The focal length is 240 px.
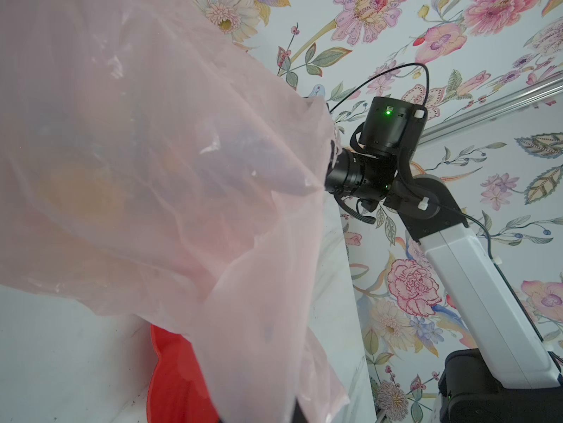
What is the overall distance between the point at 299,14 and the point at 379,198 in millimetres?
359

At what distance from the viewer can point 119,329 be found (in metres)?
0.233

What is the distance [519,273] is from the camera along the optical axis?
643 millimetres

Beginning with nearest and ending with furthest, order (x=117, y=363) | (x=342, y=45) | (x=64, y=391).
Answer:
1. (x=64, y=391)
2. (x=117, y=363)
3. (x=342, y=45)

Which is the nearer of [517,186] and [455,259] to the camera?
[455,259]

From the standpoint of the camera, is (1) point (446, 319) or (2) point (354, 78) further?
(1) point (446, 319)

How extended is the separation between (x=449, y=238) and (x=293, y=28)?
1.438 ft

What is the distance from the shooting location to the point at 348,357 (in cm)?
63.3

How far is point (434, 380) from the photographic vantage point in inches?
27.23

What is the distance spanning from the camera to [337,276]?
2.294ft

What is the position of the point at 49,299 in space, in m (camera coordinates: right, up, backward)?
(-0.207, -0.074, -0.194)

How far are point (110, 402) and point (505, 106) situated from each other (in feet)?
3.383

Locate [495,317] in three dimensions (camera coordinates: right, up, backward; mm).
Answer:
(235, -109, -284)

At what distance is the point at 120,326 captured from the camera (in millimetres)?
233

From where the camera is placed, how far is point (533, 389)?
276 mm

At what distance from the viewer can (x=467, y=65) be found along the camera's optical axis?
60.1cm

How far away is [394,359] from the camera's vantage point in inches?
29.64

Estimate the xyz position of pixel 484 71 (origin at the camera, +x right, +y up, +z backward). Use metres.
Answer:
(0.499, 0.326, -0.623)

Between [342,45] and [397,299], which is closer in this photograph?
[342,45]

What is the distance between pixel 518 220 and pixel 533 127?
242 mm

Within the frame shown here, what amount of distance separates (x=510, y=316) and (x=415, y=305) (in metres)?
0.522

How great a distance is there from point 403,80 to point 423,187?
45.9 cm

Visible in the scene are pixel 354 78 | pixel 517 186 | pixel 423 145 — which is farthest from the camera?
pixel 423 145
